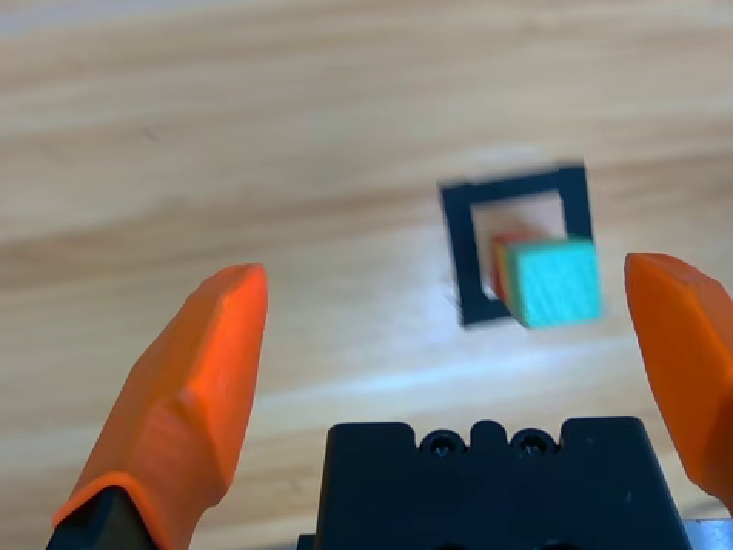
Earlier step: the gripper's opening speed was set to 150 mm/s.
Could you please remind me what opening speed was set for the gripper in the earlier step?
The gripper's opening speed was set to 150 mm/s.

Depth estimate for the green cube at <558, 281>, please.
30.2 centimeters

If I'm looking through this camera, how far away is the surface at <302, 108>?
41.1 centimeters

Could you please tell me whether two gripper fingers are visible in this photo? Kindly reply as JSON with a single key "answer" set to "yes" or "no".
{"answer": "yes"}

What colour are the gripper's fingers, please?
The gripper's fingers are orange.

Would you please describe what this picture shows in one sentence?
A gripper with two orange fingers is held open above a light wooden surface, where a stack of coloured blocks with a teal one on top stands at a black square outline.

